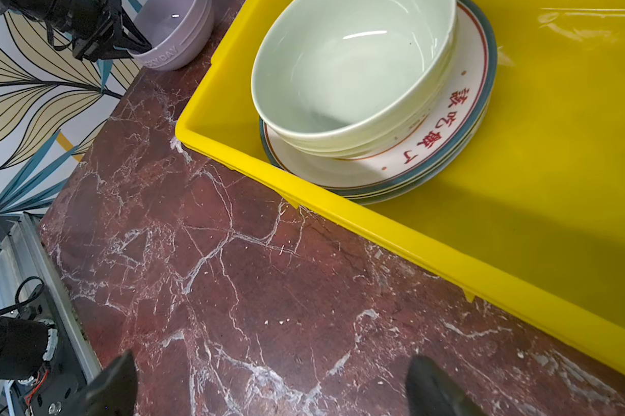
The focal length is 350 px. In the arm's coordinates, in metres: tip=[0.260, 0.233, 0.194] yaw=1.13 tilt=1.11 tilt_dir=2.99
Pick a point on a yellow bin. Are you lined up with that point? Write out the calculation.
Yellow bin: at (594, 214)
Spot straight below the gripper: (402, 391)
Gap right in the picture ≈ 0.134 m
Gap up in the picture ≈ 0.084 m
Picture right, in the arm's axes = (cos(yaw), sin(yaw)) = (cos(1.13), sin(1.13)) = (0.427, 0.904)
Picture up, in the arm's axes = (-sin(yaw), cos(yaw)) = (-0.904, 0.427)
Move = gap right × picture right + gap up × picture up = 0.134 × (0.427, 0.904) + 0.084 × (-0.904, 0.427) = (-0.019, 0.157) m
Goal = tip + move = (0.260, 0.233) + (-0.019, 0.157) = (0.241, 0.390) m
Distance to move = √((-0.019)² + 0.157²) = 0.158 m
Lined up (within 0.02 m)? 0.158 ≥ 0.02, so no
